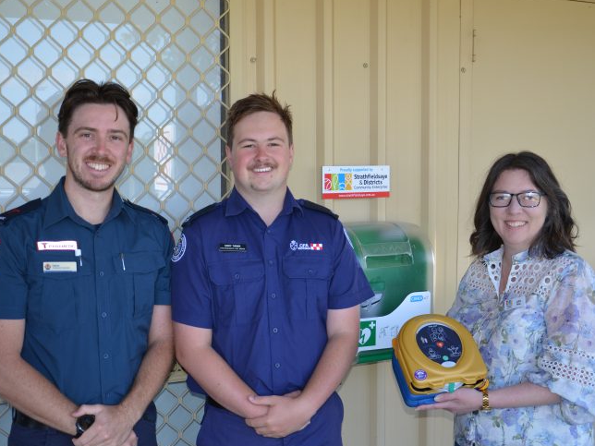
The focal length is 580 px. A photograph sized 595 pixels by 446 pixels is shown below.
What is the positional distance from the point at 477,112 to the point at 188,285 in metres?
1.84

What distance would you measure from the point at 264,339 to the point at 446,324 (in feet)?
1.94

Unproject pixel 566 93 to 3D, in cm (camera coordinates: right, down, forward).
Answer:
(146, -70, 312)

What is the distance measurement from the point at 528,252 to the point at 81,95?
1520 mm

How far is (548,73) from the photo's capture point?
3.08 meters

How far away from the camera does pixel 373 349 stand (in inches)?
92.9

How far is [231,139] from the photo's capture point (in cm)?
198

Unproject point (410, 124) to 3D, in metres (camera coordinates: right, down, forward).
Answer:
(0.54, -0.47, 2.77)

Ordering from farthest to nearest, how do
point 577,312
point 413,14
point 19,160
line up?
point 413,14
point 19,160
point 577,312

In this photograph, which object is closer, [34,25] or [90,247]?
[90,247]

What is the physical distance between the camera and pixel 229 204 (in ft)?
6.43

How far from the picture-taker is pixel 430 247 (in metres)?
2.55

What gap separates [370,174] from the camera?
2.67 m

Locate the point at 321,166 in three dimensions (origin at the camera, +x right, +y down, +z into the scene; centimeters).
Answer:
(11, -25, 262)

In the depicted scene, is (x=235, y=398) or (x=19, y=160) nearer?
(x=235, y=398)

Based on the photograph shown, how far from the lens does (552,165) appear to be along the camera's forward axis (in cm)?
312

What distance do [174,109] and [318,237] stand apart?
93 centimetres

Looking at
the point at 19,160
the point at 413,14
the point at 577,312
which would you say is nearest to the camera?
the point at 577,312

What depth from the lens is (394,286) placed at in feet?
7.87

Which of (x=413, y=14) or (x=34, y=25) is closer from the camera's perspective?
(x=34, y=25)

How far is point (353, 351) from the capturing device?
194 centimetres

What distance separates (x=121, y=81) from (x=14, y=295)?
1.04 metres

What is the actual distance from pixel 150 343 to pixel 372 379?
3.99 feet
